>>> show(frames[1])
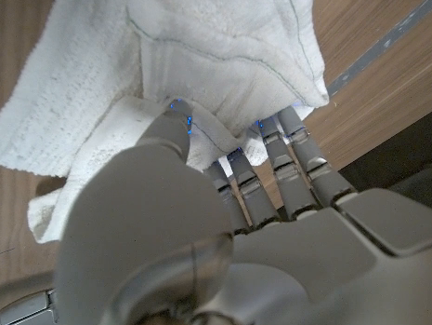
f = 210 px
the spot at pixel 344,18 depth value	0.126 metres
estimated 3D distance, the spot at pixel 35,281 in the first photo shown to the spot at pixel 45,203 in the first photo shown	0.213 metres
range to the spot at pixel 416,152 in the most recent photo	0.315 metres
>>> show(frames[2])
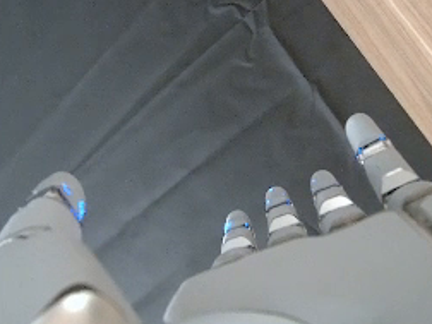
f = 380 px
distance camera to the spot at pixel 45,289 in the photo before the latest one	0.329 metres
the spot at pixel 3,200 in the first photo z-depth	0.165 metres
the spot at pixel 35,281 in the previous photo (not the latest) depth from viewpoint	0.298 metres
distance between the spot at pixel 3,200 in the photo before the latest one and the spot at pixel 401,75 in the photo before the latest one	0.347 metres
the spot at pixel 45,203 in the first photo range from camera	0.161 metres
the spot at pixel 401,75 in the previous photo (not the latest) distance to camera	0.185 metres
